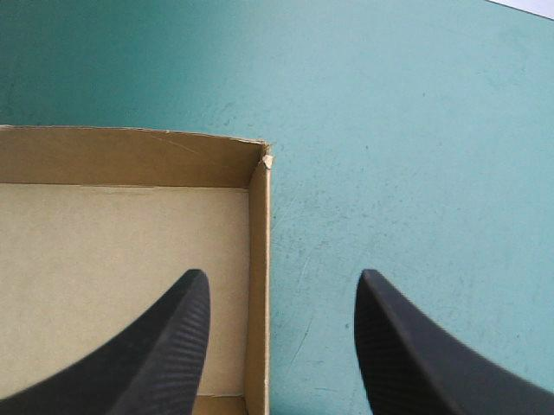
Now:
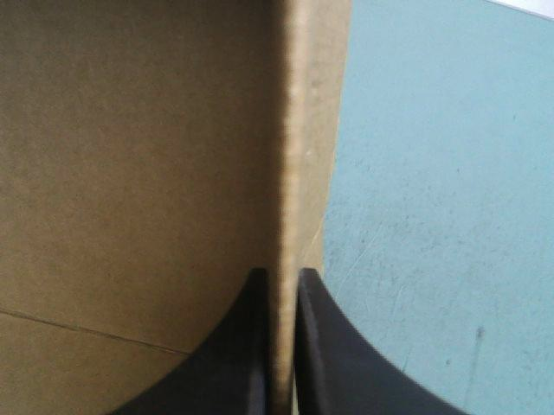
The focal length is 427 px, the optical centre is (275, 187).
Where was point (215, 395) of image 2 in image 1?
on the gripper
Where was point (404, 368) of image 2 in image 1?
[296, 329]
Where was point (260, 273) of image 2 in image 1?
on the gripper
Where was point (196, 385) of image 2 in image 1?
on the gripper
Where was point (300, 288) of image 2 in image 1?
on the gripper
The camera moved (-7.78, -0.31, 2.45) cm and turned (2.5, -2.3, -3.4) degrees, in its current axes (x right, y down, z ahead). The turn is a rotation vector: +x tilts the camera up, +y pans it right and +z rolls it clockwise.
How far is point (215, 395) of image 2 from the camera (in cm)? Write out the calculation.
Same point in image 1: it moves with the camera, so can't triangulate
Depth ≈ 6.3 cm
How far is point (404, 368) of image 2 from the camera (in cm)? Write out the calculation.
Same point in image 1: (296, 329)
Lens distortion: small
Corrected for the turn = (296, 329) rotated by (-2.5, 2.3, 3.4) degrees = (305, 352)
Parallax in x = 305 − 404 = -99 px
Pixels from centre = 305 − 275 = 30 px
Depth = (focal length × move right − pixels from centre × move ahead) / parallax = (427 × (-7.78) − 30 × 2.45) / (-99) = (-3322.06 − 73.5) / (-99) = -3395.56 / (-99) = 34.3 cm
